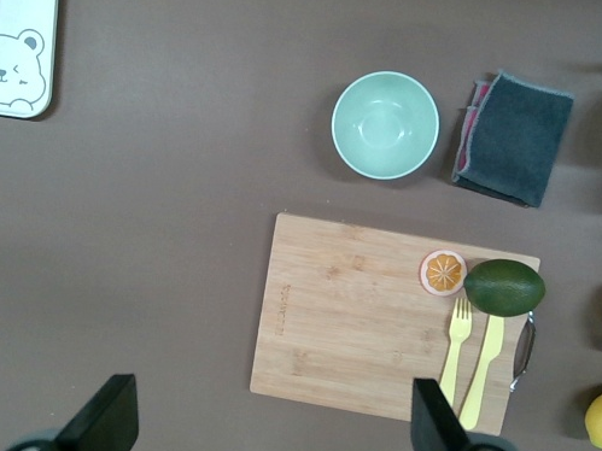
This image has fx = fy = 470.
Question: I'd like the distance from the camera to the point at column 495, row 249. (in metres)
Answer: Roughly 0.577 metres.

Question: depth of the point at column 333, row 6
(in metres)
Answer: Its depth is about 0.558 metres.

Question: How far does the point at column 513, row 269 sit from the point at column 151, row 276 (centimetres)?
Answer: Straight line: 44.5 centimetres.

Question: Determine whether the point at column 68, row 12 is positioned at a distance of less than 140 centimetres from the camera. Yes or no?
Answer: Yes

